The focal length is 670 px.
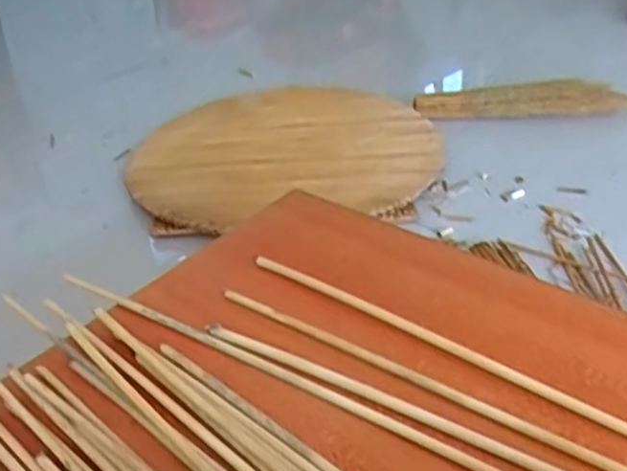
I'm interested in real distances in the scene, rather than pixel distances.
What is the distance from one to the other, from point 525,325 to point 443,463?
0.484ft

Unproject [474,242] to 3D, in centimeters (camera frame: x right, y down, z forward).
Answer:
(24.2, 1.1, 101.5)

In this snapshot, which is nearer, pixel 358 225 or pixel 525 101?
pixel 358 225

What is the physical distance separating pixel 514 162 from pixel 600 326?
0.720 m

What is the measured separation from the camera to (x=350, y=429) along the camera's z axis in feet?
1.501

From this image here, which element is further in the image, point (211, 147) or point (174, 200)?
point (211, 147)

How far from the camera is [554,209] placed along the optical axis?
1085 millimetres

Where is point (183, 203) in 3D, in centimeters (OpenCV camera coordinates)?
(-21.1, -5.2, 108.9)

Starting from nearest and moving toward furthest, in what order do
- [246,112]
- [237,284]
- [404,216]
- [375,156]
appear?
1. [237,284]
2. [404,216]
3. [375,156]
4. [246,112]

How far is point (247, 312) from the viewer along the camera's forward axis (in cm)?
56.7

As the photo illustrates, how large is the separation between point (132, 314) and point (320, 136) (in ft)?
2.619

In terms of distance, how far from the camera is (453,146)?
48.93 inches

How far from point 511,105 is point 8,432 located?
113.6 centimetres

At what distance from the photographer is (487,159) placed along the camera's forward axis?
3.975 ft

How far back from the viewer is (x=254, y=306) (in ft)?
1.857

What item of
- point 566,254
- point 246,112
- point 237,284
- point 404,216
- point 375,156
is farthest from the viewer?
point 246,112

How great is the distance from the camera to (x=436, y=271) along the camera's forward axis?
59.2 centimetres

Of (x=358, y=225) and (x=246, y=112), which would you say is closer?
(x=358, y=225)

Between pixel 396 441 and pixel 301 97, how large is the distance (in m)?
1.127

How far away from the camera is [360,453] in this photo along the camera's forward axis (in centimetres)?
44.2

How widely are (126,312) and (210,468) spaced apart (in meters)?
0.189

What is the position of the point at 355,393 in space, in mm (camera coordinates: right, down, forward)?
(30, 114, 482)

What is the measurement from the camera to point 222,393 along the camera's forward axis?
485 mm
